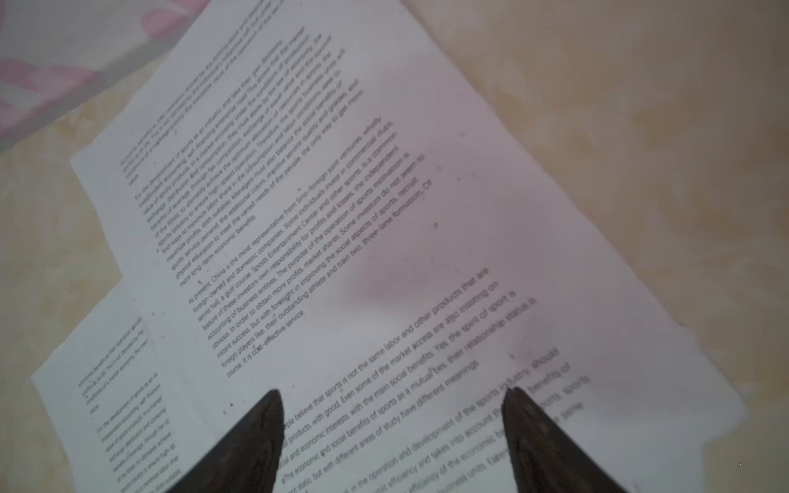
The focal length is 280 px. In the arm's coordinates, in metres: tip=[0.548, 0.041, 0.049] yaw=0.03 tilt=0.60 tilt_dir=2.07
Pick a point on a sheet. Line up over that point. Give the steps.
Sheet: at (357, 257)
Going straight down, the gripper lands at: (410, 369)
Offset right in the picture ≈ -0.026 m
Offset up in the picture ≈ 0.048 m
Picture right, in the arm's axes = (cos(yaw), sin(yaw)) = (cos(0.03), sin(0.03)) = (1.000, 0.030)
Picture up, in the arm's axes = (-sin(yaw), cos(yaw)) = (-0.030, 1.000)
Move = offset right × picture right + offset up × picture up = -0.026 × (1.000, 0.030) + 0.048 × (-0.030, 1.000) = (-0.027, 0.047) m
Target = tip + move = (0.548, 0.041) + (-0.027, 0.047) = (0.521, 0.088) m
Distance to move = √((-0.027)² + 0.047²) = 0.054 m
Lined up before moving (within 0.02 m)? 0.054 ≥ 0.02, so no
